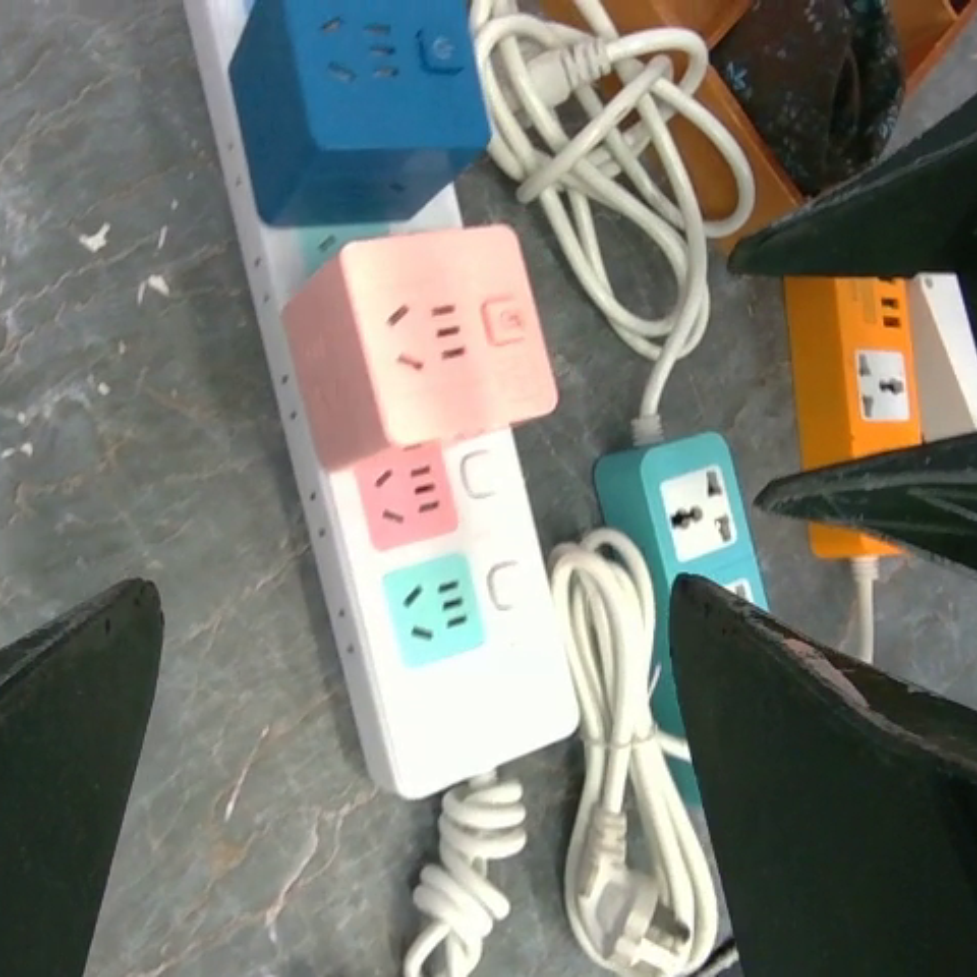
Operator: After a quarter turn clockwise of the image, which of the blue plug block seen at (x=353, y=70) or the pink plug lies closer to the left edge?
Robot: the pink plug
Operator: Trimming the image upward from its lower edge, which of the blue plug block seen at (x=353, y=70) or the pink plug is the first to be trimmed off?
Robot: the pink plug
